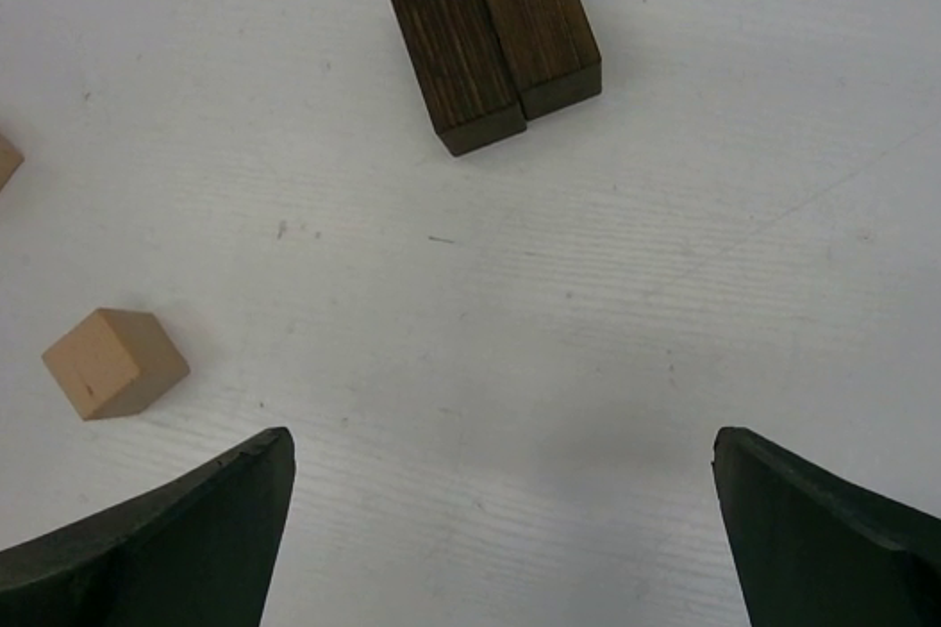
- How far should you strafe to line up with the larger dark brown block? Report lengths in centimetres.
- 0.9 cm right
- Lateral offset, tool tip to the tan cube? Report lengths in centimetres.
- 13.8 cm left
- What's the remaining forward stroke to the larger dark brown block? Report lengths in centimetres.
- 14.6 cm
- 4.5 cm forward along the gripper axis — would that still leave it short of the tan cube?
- yes
